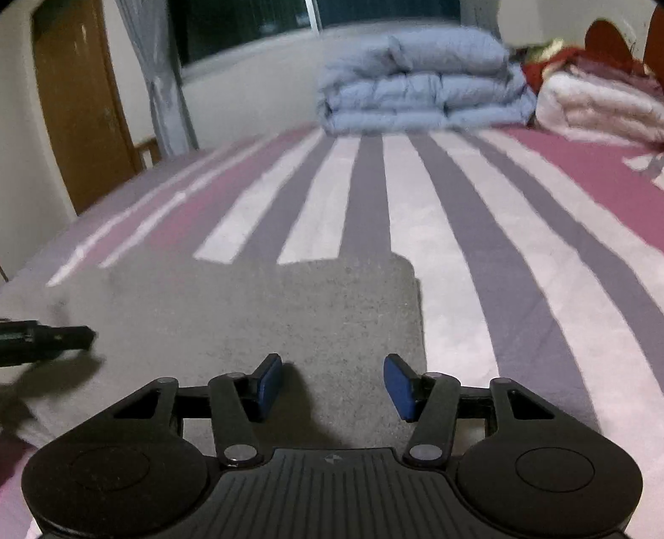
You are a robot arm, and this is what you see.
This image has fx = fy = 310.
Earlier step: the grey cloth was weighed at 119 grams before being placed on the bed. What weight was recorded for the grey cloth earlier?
The grey cloth was recorded at 119 grams.
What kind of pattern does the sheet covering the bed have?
Wide stripes
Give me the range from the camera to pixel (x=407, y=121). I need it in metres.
0.652m
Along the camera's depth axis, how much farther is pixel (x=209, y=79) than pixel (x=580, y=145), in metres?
0.943m
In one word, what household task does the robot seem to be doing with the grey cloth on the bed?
Folding
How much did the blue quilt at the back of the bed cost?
I can't tell the quilt's price from this photo.
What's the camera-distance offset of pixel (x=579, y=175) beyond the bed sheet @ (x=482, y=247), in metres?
0.112m
